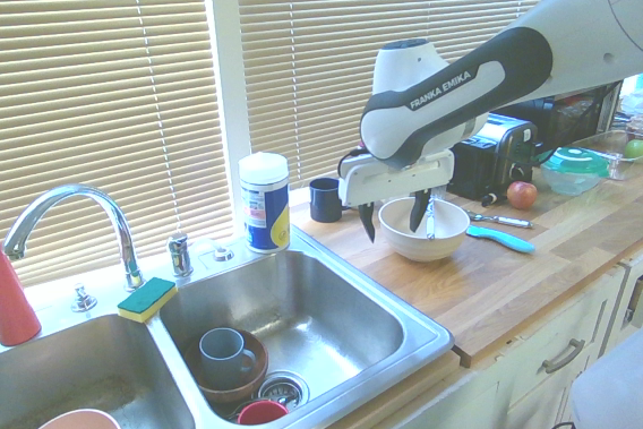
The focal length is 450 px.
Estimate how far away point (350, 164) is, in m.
0.73
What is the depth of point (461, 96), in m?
0.47
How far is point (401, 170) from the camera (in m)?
0.75
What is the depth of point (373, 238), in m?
0.82
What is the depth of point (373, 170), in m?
0.73
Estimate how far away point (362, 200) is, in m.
0.77
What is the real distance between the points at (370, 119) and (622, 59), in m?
0.26
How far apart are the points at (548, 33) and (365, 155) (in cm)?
35.4
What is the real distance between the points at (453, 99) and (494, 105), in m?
0.04
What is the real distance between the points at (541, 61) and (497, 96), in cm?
4.8
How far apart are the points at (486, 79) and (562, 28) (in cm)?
7.3
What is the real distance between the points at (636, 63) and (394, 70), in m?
0.30
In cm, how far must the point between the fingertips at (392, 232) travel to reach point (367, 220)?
7.5
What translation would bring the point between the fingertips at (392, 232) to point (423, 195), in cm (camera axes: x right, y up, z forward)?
4.5, 7.0, -4.3
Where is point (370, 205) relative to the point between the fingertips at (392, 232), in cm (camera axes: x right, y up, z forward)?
-5.2, 5.3, -6.0
